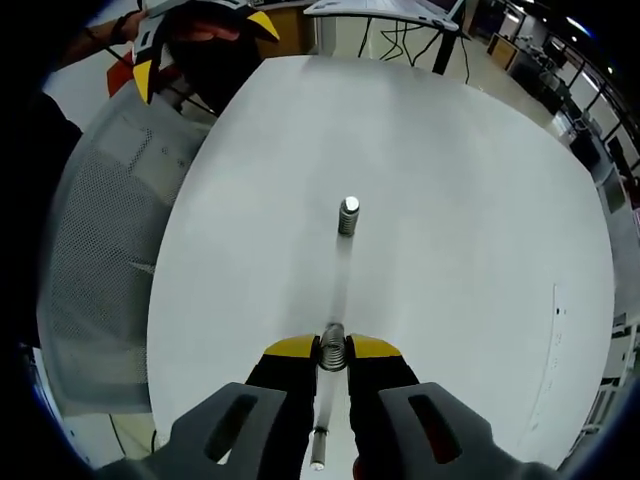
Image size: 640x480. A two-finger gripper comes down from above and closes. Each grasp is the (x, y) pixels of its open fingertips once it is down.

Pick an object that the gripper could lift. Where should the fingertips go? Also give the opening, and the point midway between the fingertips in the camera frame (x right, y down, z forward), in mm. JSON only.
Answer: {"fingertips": [[326, 217], [367, 225]], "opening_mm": 36, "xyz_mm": [16, -20, 180]}

